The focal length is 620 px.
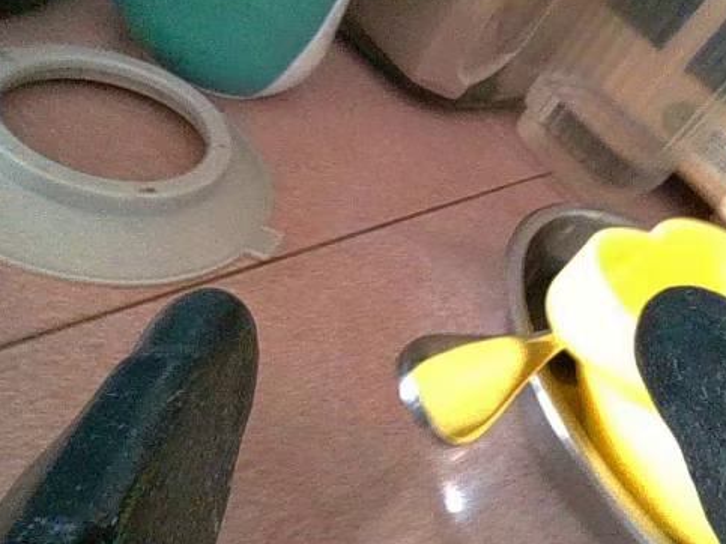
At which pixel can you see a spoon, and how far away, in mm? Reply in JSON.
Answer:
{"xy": [474, 379], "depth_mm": 133}

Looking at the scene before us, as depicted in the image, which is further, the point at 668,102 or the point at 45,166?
the point at 668,102

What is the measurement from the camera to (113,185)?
16.0 centimetres

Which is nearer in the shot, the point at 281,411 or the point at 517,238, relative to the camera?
the point at 281,411

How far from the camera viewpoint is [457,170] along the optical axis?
26.6 cm

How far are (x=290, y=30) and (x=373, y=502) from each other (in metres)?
0.151

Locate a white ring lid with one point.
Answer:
(93,161)

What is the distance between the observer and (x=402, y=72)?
11.30 inches

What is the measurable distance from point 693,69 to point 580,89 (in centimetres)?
6.0

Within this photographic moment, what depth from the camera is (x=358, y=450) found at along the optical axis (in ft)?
0.488

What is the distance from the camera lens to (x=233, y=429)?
0.290ft

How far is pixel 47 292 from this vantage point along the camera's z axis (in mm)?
143

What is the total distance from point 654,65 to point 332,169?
0.188 metres

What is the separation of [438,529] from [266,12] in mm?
161

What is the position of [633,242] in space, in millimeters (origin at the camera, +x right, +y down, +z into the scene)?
(78, -8, 167)

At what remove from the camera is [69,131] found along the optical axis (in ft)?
0.579

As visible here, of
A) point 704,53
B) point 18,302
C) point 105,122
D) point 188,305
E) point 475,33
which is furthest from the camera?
point 704,53

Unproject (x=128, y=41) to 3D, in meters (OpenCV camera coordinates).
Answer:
(-0.080, -0.079, 0.214)

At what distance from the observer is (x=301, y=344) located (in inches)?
6.42
